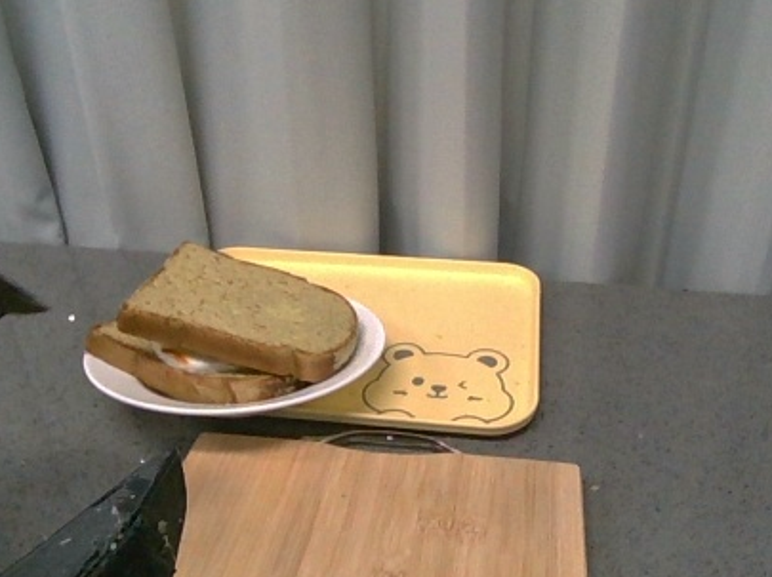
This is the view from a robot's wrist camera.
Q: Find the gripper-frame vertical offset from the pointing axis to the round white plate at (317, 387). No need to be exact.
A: Go 22 cm down.
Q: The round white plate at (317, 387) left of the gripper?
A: yes
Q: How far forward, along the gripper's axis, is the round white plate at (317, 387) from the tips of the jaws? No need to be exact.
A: Roughly 31 cm ahead of the tips.
